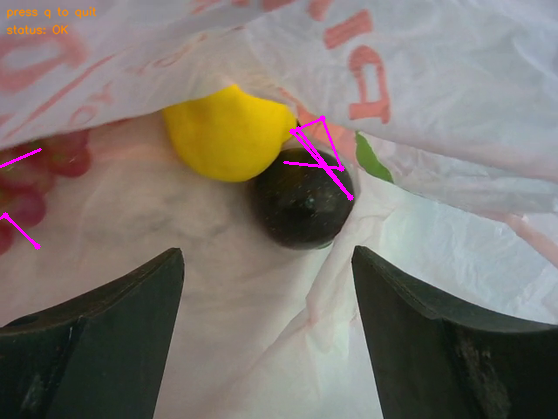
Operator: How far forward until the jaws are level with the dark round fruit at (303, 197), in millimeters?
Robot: 55 millimetres.
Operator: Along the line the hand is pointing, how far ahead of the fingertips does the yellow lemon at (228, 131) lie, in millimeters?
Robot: 58 millimetres.
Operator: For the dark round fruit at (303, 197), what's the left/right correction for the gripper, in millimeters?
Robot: 20 millimetres right.
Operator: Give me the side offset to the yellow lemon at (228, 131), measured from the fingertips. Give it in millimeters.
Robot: 19 millimetres left.
